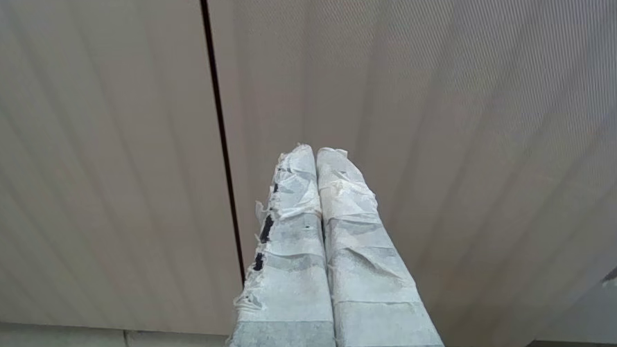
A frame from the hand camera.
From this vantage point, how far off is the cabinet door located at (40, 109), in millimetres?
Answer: 320
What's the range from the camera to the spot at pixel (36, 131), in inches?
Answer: 13.3
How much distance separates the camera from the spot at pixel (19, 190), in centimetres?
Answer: 39.6
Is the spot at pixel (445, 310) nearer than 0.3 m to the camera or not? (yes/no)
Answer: No
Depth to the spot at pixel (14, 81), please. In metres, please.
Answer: 0.301
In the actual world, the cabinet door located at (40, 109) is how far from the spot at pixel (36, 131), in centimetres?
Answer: 2.7
